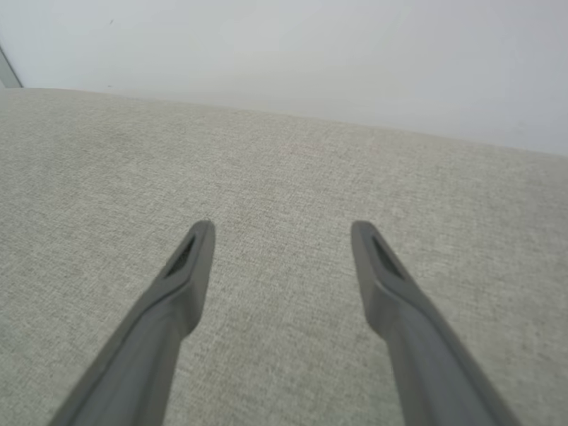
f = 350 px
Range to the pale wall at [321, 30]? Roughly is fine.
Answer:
40 cm
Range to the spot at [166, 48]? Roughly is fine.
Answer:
51 cm
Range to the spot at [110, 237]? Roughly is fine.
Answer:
19 cm
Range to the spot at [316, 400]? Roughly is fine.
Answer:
12 cm
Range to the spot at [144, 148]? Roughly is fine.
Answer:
27 cm
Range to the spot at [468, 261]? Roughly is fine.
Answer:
16 cm
